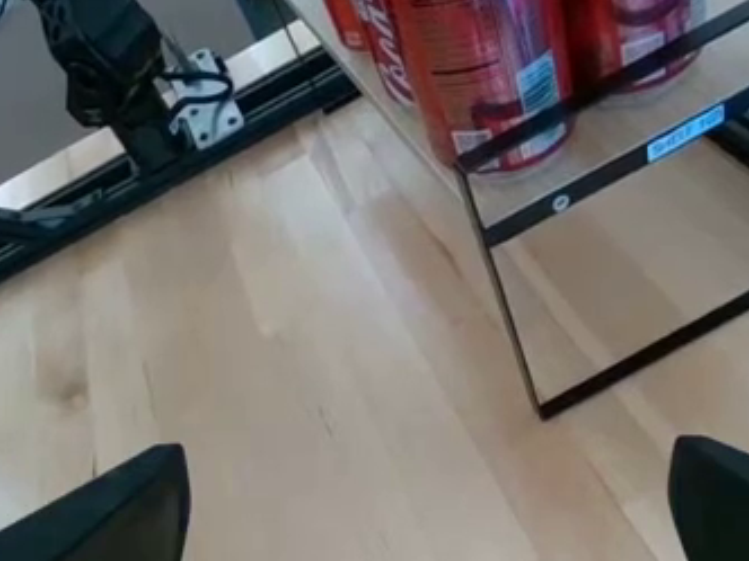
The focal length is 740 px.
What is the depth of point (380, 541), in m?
0.402
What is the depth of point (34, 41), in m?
1.808
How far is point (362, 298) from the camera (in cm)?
52.2
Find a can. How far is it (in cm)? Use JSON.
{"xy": [477, 1], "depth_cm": 25.5}
